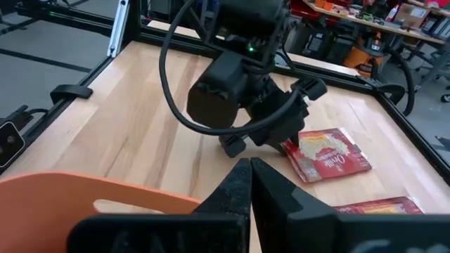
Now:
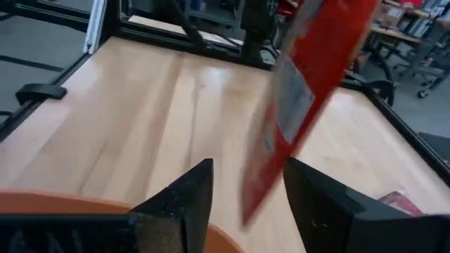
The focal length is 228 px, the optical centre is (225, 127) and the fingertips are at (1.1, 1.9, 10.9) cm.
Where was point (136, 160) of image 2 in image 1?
[153, 154]
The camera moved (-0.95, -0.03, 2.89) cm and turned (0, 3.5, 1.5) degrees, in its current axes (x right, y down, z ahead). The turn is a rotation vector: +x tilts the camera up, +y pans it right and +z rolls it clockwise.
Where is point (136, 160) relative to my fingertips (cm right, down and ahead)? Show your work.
Match in image 1: (153, 154)
Lens distortion: small
With the camera's turn undone = (153, 154) rotated by (0, -3.5, -1.5) degrees = (138, 157)
Disparity in y = 157 - 160 = -3 px, too small to triangulate
Estimated depth ≈ 30.1 cm
Right of the camera ≈ -11.9 cm
Down from the camera ≈ 4.4 cm
From the fingertips = (right, down, depth) - fingertips = (-11.9, 4.4, 30.1) - (1.1, 1.9, 10.9) = (-13.0, 2.5, 19.2) cm
Is that point where the fingertips would close? no
